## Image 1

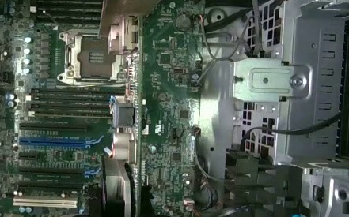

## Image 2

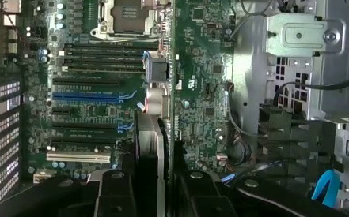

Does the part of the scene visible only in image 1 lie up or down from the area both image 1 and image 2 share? up
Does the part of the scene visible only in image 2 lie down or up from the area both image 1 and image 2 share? down
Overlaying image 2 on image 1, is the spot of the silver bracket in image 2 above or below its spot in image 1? above
